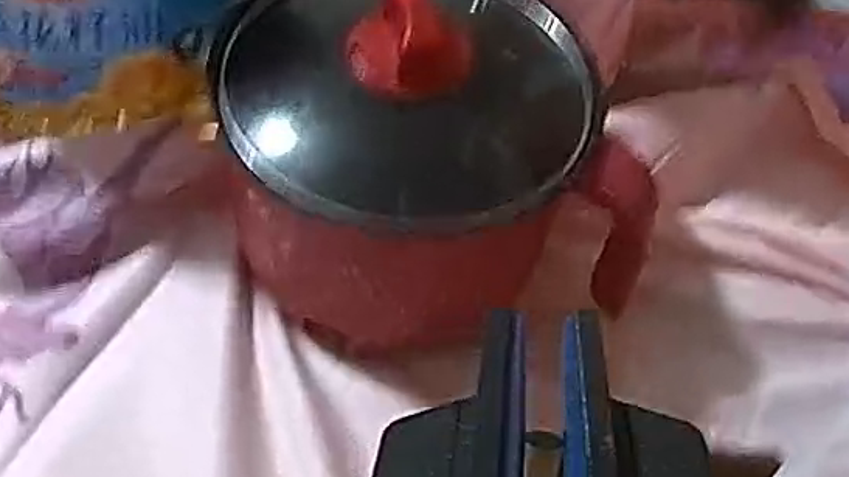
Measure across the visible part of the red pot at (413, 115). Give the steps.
Physical size ≈ 15.6 cm
Edges: (240, 178), (602, 112)
Size in pixels = √((602 - 240)² + (178 - 112)²) = 368 px
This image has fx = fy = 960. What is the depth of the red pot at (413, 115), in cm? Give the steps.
Distance = focal length · physical size / size in pixels = 960 · 15.6 / 368 = 40.7 cm
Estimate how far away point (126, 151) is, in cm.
44.1
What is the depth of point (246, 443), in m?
0.40
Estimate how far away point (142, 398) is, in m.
0.40
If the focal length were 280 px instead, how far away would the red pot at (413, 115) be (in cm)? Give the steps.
Distance = focal length · physical size / size in pixels = 280 · 15.6 / 368 = 11.9 cm
